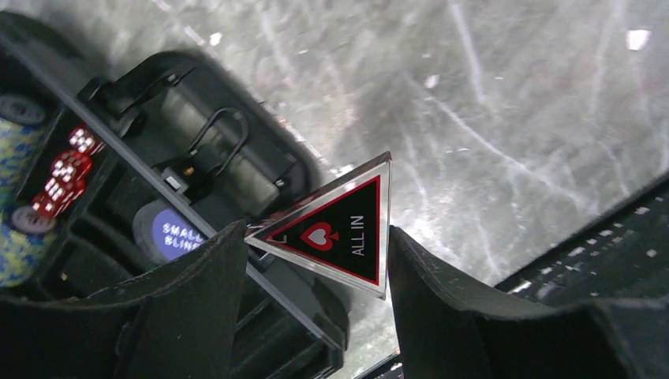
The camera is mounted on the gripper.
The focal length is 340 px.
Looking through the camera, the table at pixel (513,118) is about 20.4 centimetres away.
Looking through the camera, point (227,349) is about 10.5 centimetres away.
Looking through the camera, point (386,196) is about 13.6 centimetres away.
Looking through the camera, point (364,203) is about 13.6 centimetres away.
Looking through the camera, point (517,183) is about 21.5 centimetres away.
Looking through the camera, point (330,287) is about 26.5 centimetres away.
